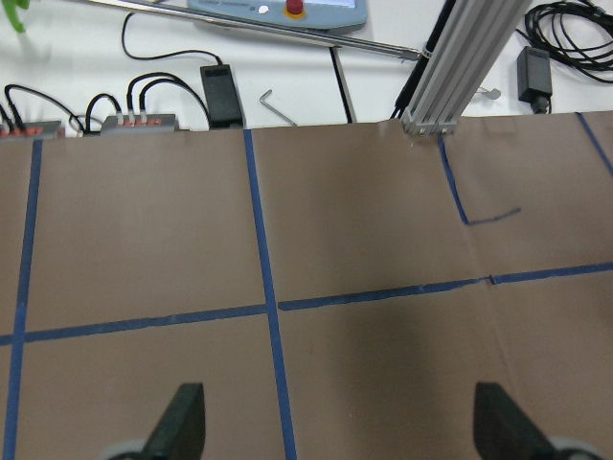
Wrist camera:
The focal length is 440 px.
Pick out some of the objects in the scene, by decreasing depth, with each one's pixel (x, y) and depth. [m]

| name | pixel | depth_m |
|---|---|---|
| coiled black cable | [544, 25] | 0.841 |
| black power adapter | [533, 74] | 0.737 |
| coiled black cable | [179, 82] | 0.647 |
| black power adapter | [223, 103] | 0.623 |

